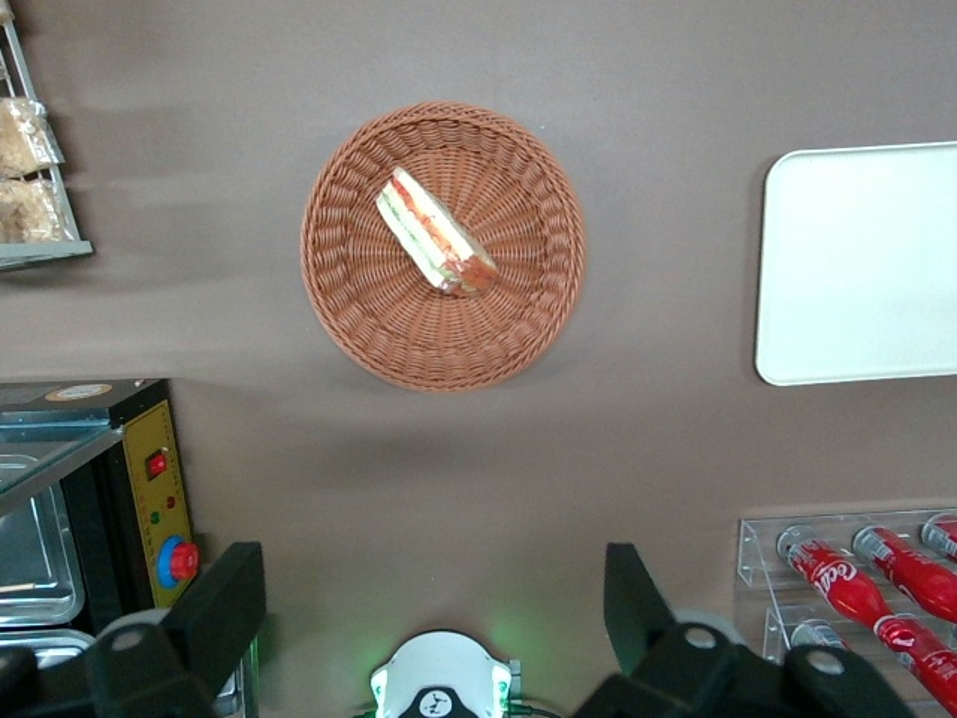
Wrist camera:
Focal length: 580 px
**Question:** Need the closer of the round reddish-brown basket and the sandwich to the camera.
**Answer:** sandwich

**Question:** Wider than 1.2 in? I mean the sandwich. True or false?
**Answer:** True.

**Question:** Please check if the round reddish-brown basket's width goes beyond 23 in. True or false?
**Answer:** False.

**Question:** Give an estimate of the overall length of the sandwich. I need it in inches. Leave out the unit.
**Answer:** 5.7

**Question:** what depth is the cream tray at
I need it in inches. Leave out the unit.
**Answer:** 26.0

